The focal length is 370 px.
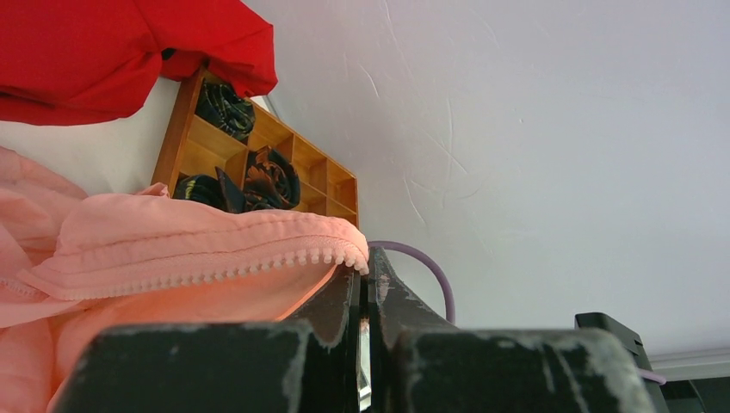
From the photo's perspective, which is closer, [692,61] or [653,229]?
[692,61]

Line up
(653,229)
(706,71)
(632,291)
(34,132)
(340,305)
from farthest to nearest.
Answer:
1. (632,291)
2. (653,229)
3. (706,71)
4. (34,132)
5. (340,305)

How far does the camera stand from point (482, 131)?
2.069 ft

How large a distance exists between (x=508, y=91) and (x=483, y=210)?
0.209 m

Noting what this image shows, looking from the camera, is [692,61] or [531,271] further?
[531,271]

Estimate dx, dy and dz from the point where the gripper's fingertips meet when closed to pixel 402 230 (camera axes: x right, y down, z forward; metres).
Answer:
(0.065, 0.026, 0.602)

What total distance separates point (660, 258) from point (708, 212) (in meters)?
0.095

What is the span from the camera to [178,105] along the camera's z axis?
0.481 metres

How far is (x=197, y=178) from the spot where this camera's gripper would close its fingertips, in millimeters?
325

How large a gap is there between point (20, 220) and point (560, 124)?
66.3 cm

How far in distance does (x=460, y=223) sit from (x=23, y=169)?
60.8 centimetres

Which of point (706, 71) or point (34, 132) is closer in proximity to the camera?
point (34, 132)

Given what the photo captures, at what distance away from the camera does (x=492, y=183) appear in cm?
65.4

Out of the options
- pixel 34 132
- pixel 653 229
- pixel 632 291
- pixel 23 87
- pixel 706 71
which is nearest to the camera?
pixel 23 87

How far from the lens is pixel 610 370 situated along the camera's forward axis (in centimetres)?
3.1

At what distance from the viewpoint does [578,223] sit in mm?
626

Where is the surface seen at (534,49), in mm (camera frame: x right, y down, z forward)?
(248, -241, 562)

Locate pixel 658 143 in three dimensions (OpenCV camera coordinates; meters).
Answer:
(0.428, -0.096, 0.547)

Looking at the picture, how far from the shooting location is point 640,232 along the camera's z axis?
59.8 centimetres

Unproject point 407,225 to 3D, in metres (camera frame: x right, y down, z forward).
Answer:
(0.073, 0.036, 0.744)

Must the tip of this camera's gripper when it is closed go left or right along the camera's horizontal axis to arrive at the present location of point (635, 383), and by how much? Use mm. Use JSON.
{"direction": "right", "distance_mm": 24}

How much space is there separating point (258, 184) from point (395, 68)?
1.066ft

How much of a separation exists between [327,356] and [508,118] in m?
0.633

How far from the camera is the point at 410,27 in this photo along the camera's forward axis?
615mm

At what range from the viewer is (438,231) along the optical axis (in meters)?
0.724

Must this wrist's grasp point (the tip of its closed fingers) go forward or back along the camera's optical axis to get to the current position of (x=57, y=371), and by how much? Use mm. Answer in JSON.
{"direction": "forward", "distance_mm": 94}

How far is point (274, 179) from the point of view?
51.3 cm
